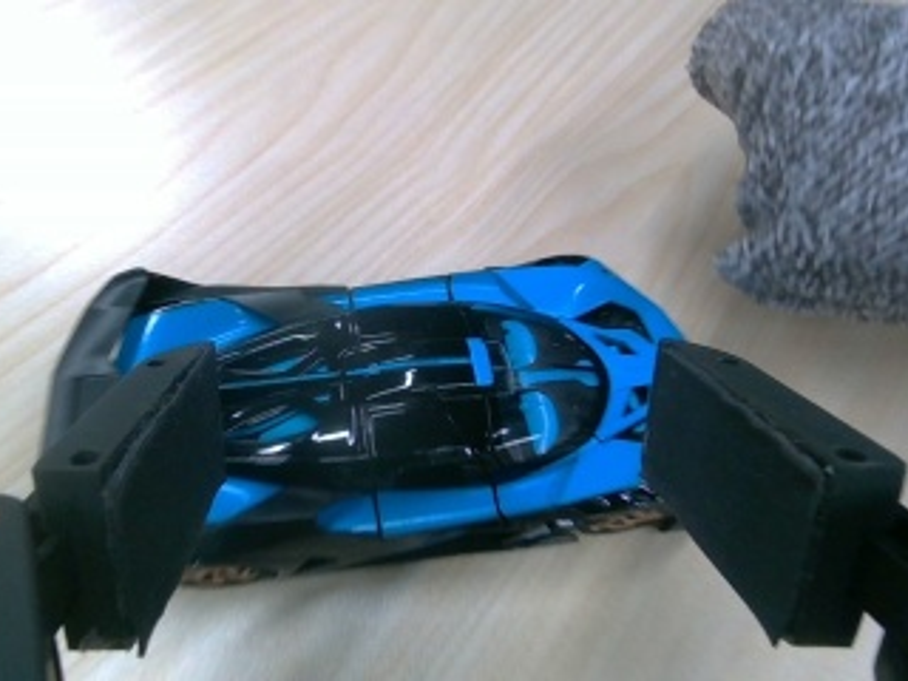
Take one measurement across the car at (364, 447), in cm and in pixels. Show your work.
Real size: about 6.3 cm
Edge pixels: (359, 288), (369, 564)
Size in the image = sqrt((369 - 359)^2 + (564 - 288)^2) = 276 px
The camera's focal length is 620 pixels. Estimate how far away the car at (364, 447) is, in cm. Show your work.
Depth = focal length * real size / size in the image = 620 * 6.3 / 276 = 14.2 cm
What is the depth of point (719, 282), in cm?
19.0
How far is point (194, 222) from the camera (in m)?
0.198
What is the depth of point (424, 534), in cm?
12.8
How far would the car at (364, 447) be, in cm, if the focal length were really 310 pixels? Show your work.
Depth = focal length * real size / size in the image = 310 * 6.3 / 276 = 7.1 cm
